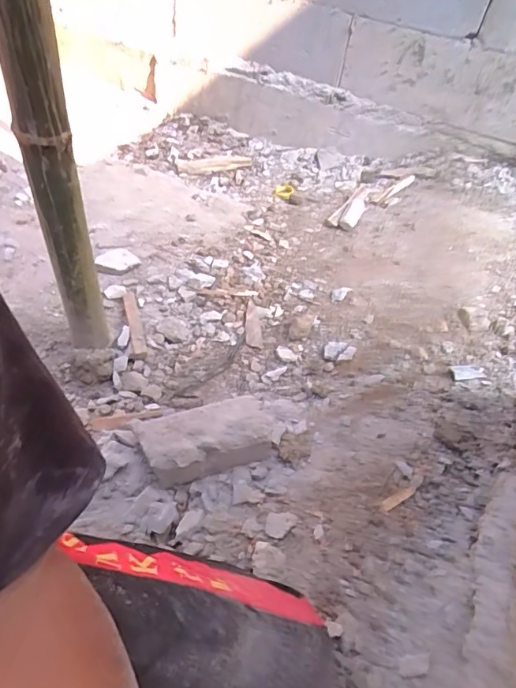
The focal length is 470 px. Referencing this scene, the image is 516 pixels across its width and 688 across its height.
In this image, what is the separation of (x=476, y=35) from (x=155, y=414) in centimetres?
106.5

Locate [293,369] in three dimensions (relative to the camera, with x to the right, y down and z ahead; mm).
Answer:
(70, 51, 929)

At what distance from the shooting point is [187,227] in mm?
1240

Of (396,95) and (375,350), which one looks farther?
(396,95)

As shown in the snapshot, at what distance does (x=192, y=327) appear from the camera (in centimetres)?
99.6

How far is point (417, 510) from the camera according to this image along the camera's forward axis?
2.281 feet

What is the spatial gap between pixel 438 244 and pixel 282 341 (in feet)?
1.435

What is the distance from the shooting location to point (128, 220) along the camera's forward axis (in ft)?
4.061

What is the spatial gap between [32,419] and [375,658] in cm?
52.0

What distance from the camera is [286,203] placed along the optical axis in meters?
1.343

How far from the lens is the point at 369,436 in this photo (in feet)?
2.545

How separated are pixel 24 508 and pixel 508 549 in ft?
1.846

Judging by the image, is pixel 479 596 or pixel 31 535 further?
pixel 479 596

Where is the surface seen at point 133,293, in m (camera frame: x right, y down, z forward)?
(-0.280, -0.113, 1.053)

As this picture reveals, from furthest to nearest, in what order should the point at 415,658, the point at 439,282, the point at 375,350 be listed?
1. the point at 439,282
2. the point at 375,350
3. the point at 415,658

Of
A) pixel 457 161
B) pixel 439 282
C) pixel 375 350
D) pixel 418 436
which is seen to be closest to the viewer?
pixel 418 436

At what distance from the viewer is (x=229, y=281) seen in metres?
1.092

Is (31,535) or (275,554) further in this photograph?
(275,554)

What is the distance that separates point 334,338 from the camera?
950mm

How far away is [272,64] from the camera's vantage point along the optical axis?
147.2 centimetres

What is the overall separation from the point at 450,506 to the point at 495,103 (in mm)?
951

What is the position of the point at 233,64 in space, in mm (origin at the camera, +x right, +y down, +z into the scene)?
(-79, -915, 1532)

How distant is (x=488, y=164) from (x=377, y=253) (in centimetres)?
39.6
